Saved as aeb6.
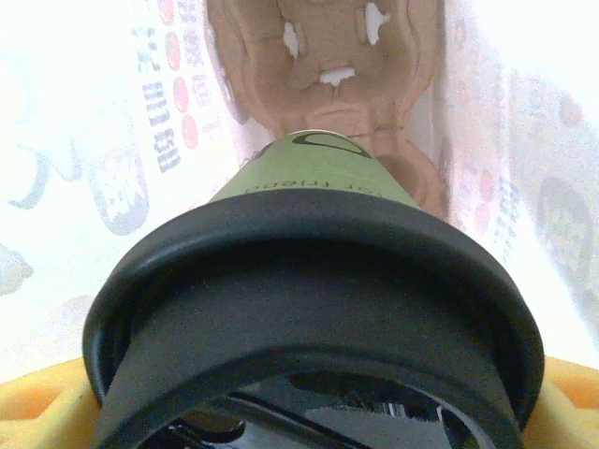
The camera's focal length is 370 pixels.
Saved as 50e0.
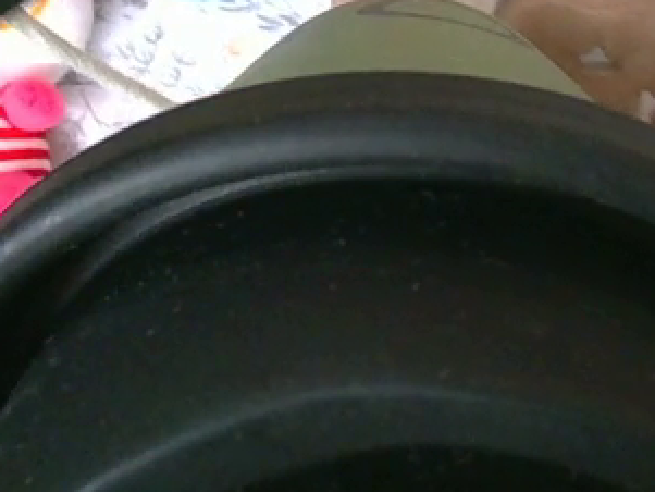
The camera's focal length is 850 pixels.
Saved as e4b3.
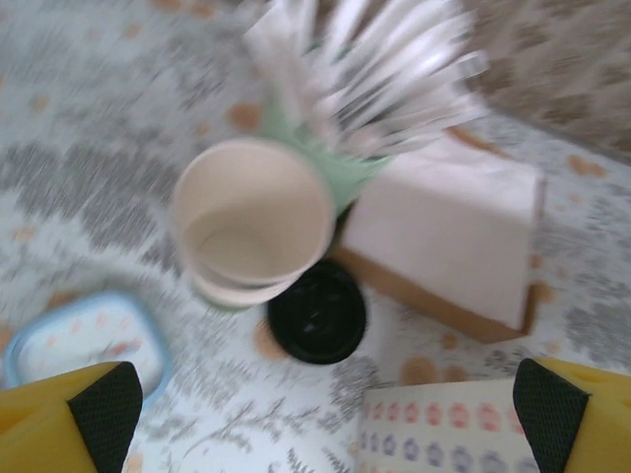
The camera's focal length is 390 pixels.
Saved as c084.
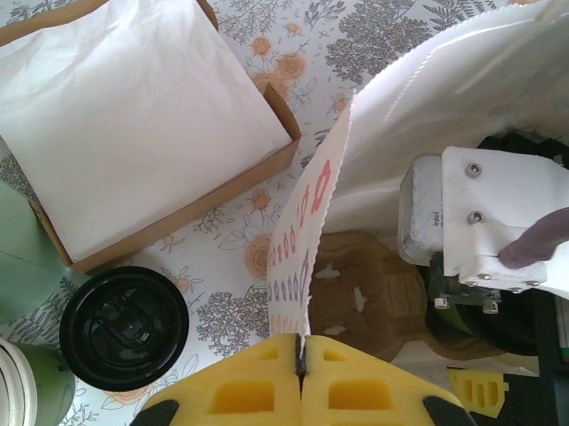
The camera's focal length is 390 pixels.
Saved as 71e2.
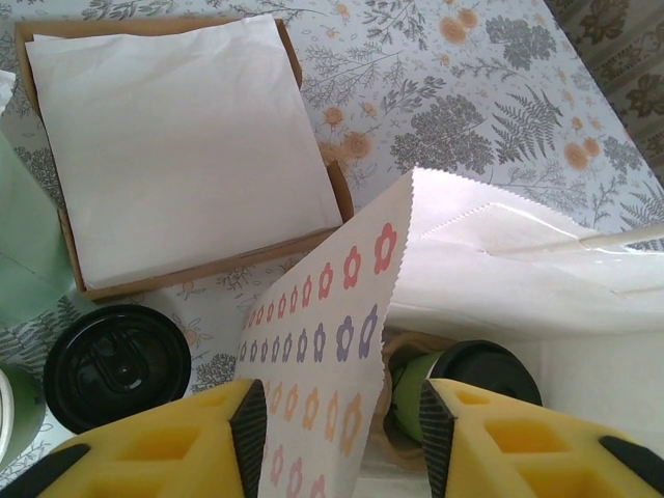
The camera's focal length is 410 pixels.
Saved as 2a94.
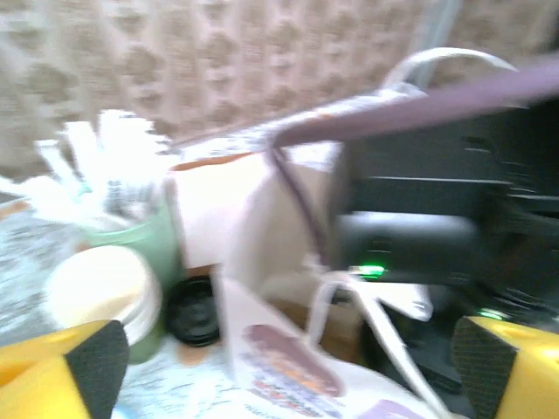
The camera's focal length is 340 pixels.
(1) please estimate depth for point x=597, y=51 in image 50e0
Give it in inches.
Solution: About 16.2 in.
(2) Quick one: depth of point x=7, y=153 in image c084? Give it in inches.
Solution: About 13.7 in.
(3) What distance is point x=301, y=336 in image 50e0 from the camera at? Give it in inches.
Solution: About 2.1 in.
